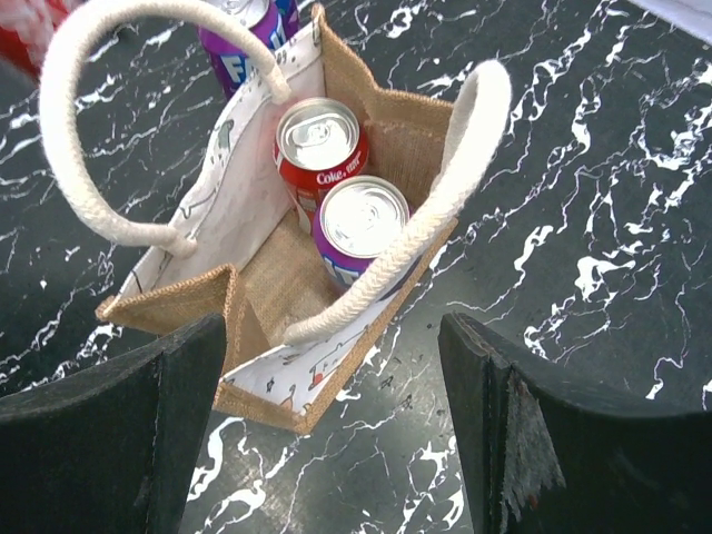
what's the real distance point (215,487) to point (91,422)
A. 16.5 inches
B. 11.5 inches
B.
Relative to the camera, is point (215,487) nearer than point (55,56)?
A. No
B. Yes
A.
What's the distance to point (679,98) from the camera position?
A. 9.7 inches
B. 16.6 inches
B.
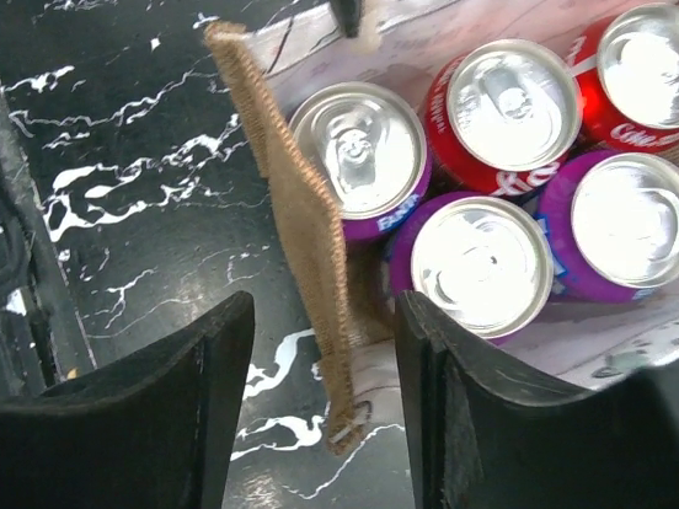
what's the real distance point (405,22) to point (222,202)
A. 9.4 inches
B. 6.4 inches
B.
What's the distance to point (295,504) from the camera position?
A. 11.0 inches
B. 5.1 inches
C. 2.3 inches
A.
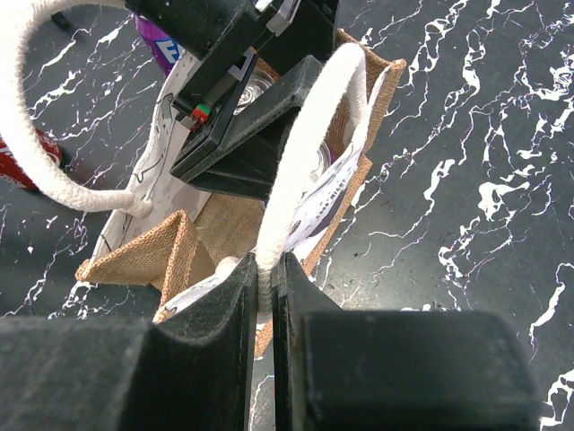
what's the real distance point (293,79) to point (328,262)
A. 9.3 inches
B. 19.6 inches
A.
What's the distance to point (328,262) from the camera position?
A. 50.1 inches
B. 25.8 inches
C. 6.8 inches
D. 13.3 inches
D.
